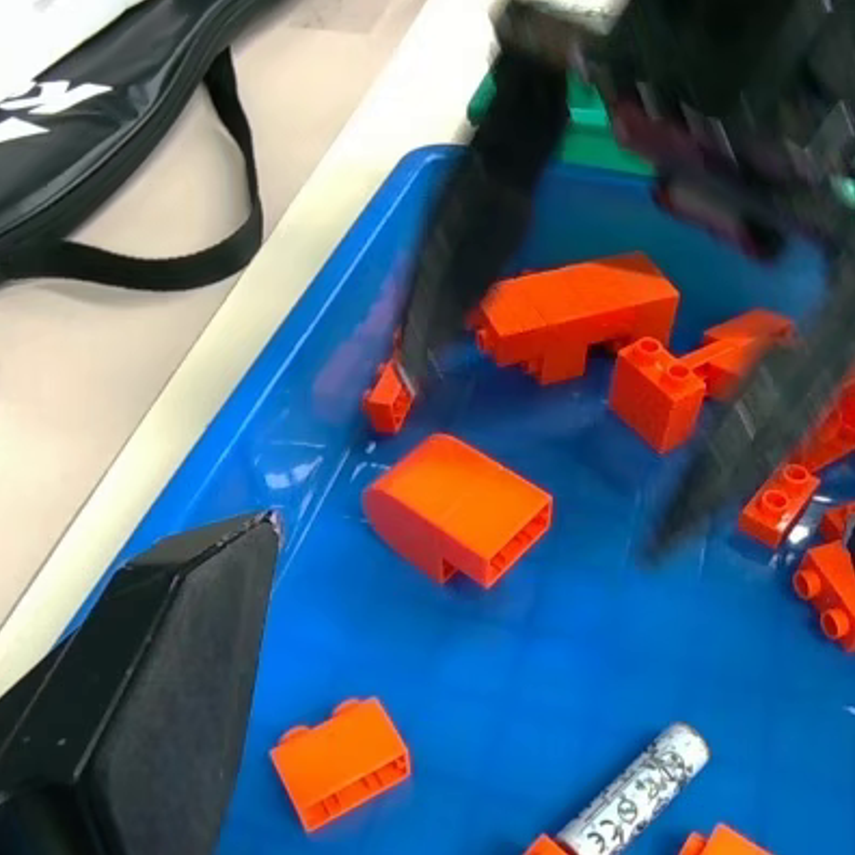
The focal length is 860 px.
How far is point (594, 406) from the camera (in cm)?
30.5
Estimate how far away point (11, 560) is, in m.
0.26
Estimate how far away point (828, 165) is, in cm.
15.0
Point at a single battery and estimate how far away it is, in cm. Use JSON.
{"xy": [633, 791], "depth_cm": 20.0}
